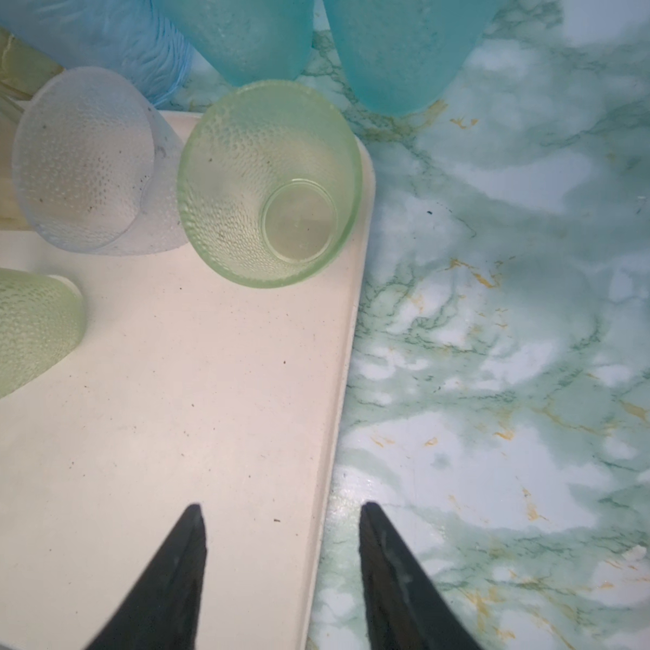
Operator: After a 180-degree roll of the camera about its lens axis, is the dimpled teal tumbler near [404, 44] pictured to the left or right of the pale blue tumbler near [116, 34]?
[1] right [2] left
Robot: 2
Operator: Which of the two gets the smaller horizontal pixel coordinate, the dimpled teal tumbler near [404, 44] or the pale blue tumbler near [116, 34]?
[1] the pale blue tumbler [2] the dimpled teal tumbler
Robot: 1
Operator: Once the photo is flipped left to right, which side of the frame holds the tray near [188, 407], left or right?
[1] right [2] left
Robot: 1
